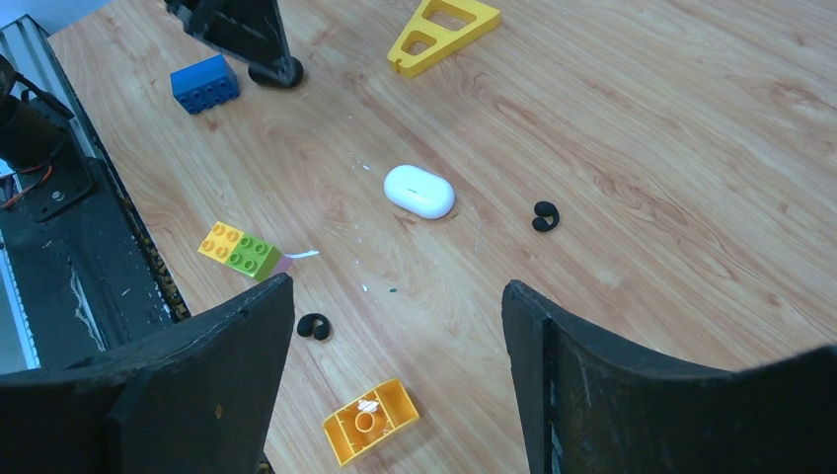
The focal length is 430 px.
### I'd like to know the width of the white oval charging case. [millimeters] No need to be exact.
39

### Compute the real length of the white oval charging case. [millimeters] No need to be exact.
66

### Say which is nearer to the lens: the yellow triangle or the small black earbud at pixel (x=545, y=207).
small black earbud

